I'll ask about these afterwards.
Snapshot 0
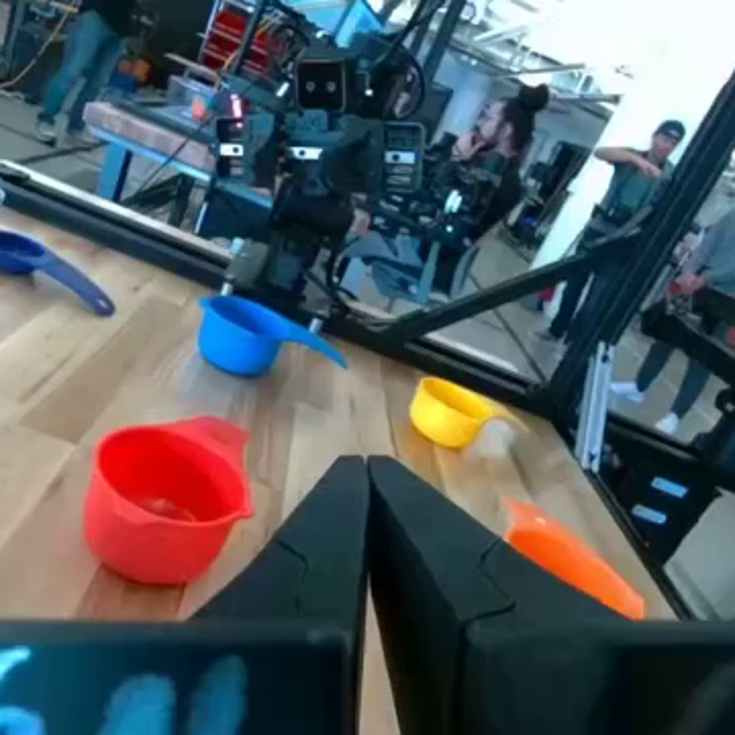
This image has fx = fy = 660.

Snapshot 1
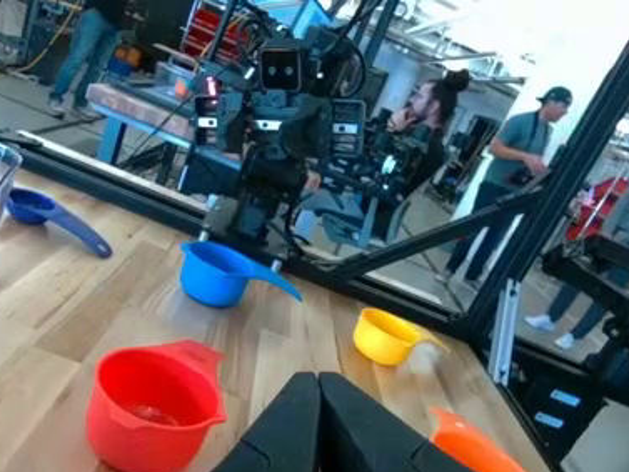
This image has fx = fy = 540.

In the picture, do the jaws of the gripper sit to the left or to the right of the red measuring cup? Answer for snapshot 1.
right
